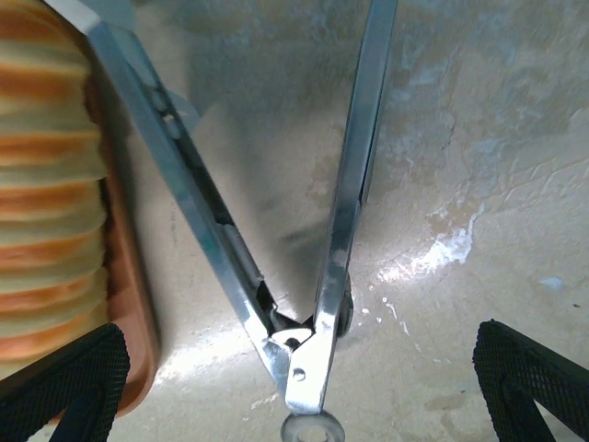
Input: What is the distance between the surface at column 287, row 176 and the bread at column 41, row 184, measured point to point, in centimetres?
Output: roughly 8.6cm
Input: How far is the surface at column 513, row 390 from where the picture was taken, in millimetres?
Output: roughly 81mm
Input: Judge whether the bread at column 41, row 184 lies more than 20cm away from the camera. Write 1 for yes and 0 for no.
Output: 0
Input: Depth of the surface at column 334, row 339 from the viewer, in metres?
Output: roughly 0.121m
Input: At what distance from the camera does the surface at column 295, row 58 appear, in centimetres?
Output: roughly 13.9cm
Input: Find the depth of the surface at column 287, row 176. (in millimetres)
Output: roughly 150mm
